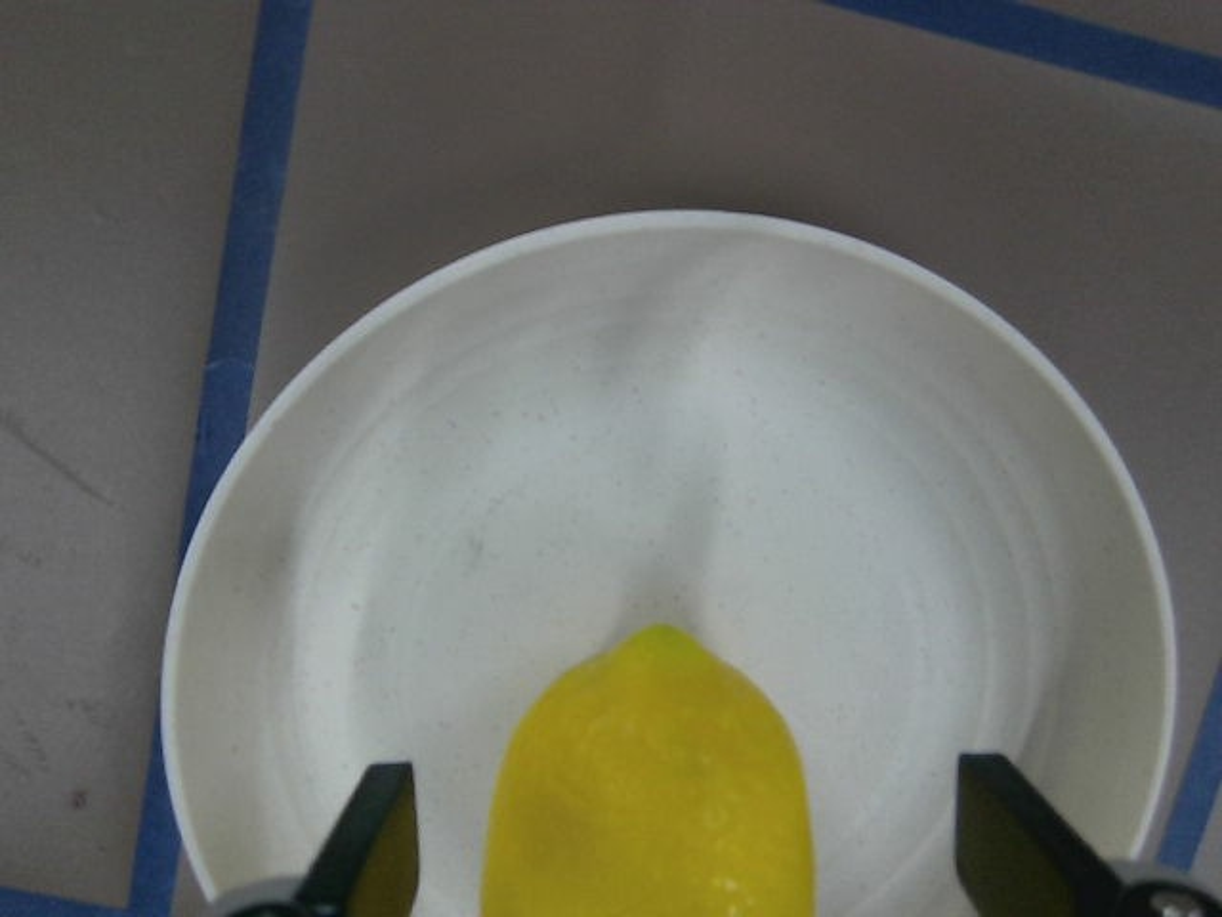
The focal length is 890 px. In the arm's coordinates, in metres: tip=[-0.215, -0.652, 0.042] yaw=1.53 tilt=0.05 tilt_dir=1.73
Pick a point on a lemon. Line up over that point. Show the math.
Lemon: at (652, 801)
Where the gripper would land: (680, 778)
Error right in the image: about -0.006 m
Error up in the image: about 0.004 m
Image right, in the arm's axes = (cos(yaw), sin(yaw)) = (cos(1.53), sin(1.53)) = (0.041, 0.999)
Image up, in the arm's axes = (-sin(yaw), cos(yaw)) = (-0.999, 0.041)
Move = error right * image right + error up * image up = -0.006 * (0.041, 0.999) + 0.004 * (-0.999, 0.041) = (-0.004, -0.006) m
Target = tip + move = (-0.215, -0.652) + (-0.004, -0.006) = (-0.219, -0.658) m
Distance to move = sqrt((-0.004)^2 + (-0.006)^2) = 0.007 m
Lined up before the move (within 0.02 m)? 0.007 < 0.02, so yes
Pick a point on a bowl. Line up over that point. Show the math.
Bowl: at (736, 428)
Where the gripper would land: (680, 778)
Error right in the image: about 0.017 m
Error up in the image: about 0.061 m
Image right, in the arm's axes = (cos(yaw), sin(yaw)) = (cos(1.53), sin(1.53)) = (0.041, 0.999)
Image up, in the arm's axes = (-sin(yaw), cos(yaw)) = (-0.999, 0.041)
Move = error right * image right + error up * image up = 0.017 * (0.041, 0.999) + 0.061 * (-0.999, 0.041) = (-0.060, 0.019) m
Target = tip + move = (-0.215, -0.652) + (-0.060, 0.019) = (-0.275, -0.633) m
Distance to move = sqrt((-0.060)^2 + 0.019^2) = 0.063 m
Lined up before the move (within 0.02 m)? 0.063 >= 0.02, so no
